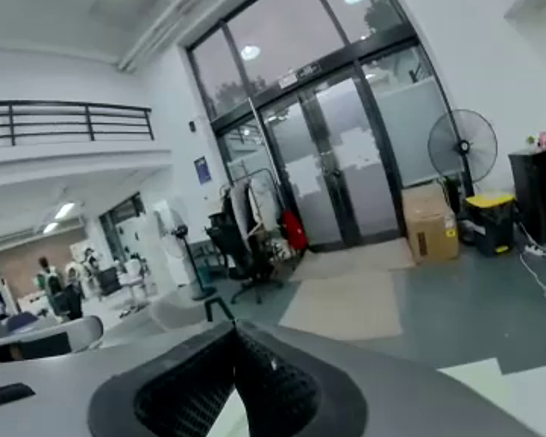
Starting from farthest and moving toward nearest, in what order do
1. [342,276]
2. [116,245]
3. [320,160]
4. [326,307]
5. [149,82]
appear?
[116,245] → [149,82] → [320,160] → [342,276] → [326,307]

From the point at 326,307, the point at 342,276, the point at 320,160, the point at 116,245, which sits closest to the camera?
the point at 326,307

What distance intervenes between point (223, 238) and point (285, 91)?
2347 mm

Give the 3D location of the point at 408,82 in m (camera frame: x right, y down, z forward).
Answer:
(1.833, -1.737, 2.588)

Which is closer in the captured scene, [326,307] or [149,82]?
[326,307]

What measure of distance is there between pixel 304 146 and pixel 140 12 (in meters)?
4.394

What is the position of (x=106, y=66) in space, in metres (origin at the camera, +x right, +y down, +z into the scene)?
(-3.265, -3.133, 3.355)

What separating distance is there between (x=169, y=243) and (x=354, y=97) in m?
3.731

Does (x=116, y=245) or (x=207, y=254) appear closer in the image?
(x=207, y=254)

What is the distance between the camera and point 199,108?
368.6 cm

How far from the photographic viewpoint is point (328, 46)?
283.3cm

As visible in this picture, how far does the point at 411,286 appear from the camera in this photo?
1974 mm

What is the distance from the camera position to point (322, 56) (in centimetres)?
289.3

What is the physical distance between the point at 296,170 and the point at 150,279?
13.329 ft

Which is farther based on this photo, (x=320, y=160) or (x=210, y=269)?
(x=210, y=269)

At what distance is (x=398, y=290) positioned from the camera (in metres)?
1.995

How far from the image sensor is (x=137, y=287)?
4.886 m

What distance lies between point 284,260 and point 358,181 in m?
1.543

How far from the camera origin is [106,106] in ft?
10.507

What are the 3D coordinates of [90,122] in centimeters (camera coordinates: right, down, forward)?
(-301.3, -163.2, 291.9)

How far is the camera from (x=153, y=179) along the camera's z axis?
4.397m

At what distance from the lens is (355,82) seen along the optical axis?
2.838m

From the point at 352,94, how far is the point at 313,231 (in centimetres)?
206.7
